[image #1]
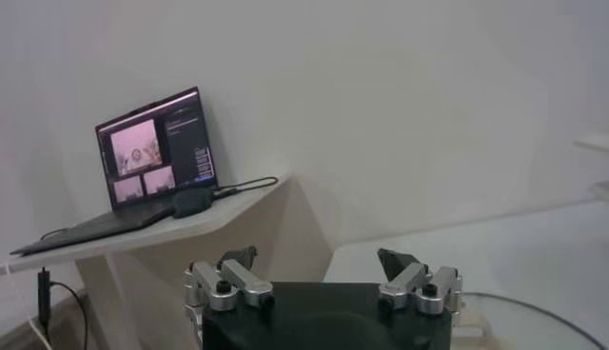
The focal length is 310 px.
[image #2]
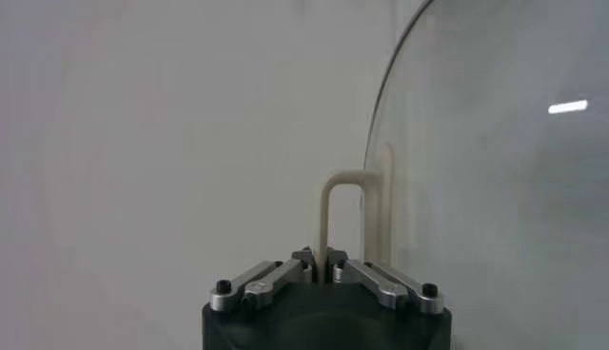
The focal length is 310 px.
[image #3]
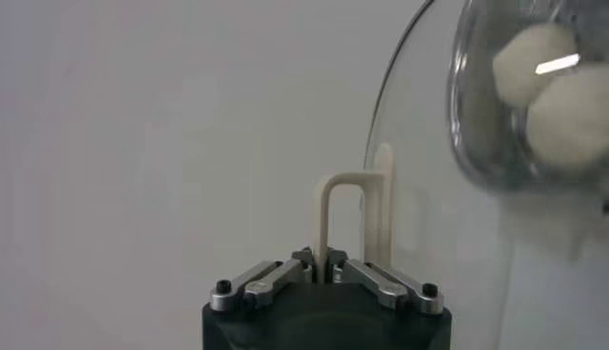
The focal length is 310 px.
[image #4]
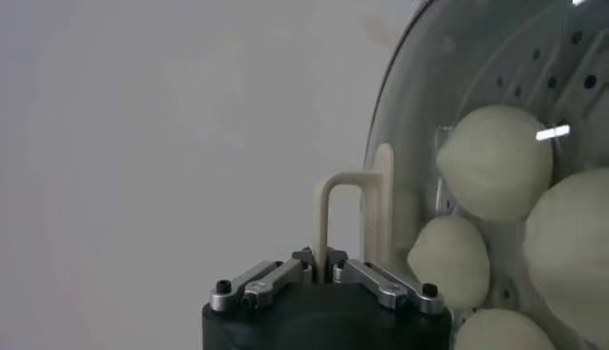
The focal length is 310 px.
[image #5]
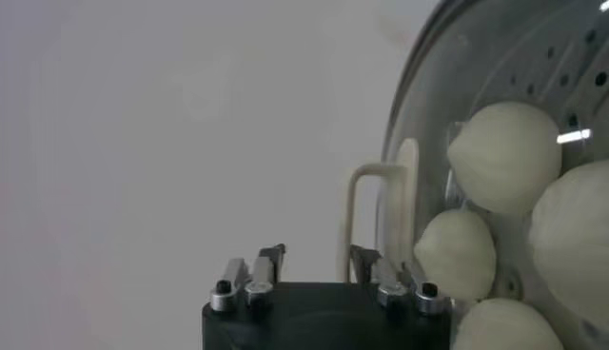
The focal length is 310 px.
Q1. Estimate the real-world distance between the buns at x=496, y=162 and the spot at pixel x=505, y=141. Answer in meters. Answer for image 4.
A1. around 0.012 m

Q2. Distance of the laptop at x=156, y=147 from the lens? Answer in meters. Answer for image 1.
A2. around 0.803 m

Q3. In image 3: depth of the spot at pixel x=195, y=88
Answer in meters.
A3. around 0.552 m

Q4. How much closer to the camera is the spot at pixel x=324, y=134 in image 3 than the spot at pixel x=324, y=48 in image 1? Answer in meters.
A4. 0.121 m

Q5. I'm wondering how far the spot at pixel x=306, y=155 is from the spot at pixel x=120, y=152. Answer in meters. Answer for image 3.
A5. around 0.340 m

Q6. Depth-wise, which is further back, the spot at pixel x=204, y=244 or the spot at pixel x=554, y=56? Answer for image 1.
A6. the spot at pixel x=204, y=244

